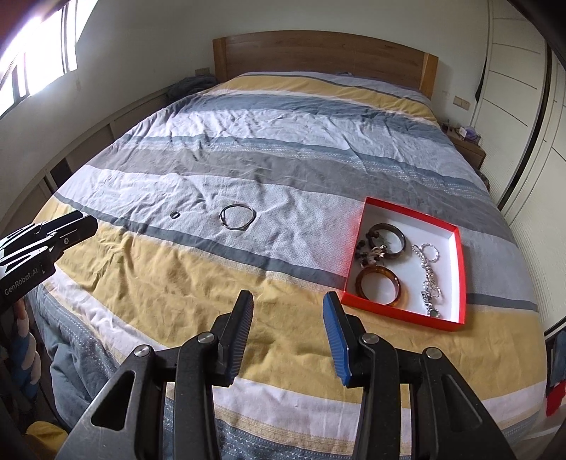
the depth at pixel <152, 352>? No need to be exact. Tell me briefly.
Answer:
6 cm.
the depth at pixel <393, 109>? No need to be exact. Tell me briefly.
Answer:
102 cm.
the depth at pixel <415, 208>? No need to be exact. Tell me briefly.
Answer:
42 cm.
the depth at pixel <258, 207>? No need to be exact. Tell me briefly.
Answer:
43 cm.
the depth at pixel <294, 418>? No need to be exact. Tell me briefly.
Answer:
19 cm.
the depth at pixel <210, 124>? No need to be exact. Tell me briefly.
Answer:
76 cm.
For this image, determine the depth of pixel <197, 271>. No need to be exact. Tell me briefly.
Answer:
It's roughly 33 cm from the lens.
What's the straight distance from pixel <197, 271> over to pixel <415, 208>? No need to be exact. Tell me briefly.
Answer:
The distance is about 45 cm.
